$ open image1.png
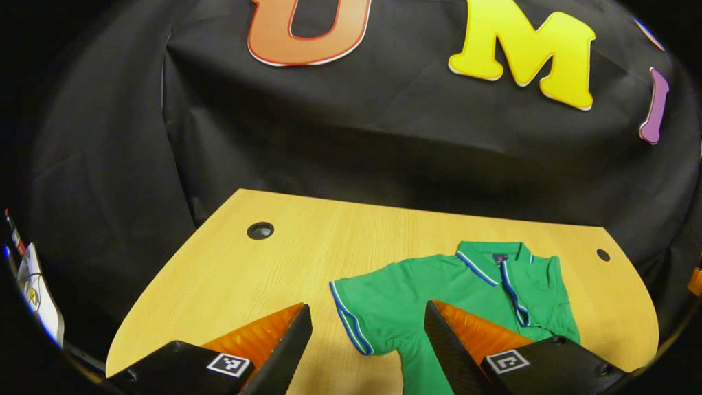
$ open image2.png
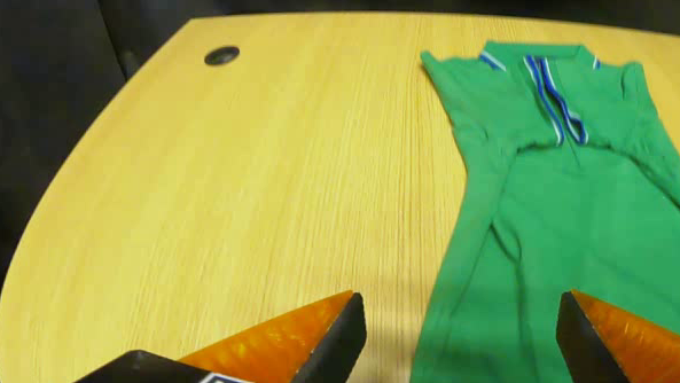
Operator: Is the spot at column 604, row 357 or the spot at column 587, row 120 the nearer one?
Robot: the spot at column 604, row 357
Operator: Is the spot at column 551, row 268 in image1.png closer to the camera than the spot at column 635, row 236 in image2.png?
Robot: nope
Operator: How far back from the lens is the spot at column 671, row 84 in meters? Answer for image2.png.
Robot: 0.283 metres
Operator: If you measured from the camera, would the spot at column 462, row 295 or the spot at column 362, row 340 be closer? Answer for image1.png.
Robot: the spot at column 362, row 340
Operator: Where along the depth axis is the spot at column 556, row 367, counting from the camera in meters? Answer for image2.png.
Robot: 0.168 metres
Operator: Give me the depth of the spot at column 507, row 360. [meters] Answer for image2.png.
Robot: 0.183 metres
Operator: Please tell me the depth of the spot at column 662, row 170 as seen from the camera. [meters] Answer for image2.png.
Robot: 0.218 metres
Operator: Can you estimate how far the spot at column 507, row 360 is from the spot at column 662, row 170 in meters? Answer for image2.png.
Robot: 0.219 metres
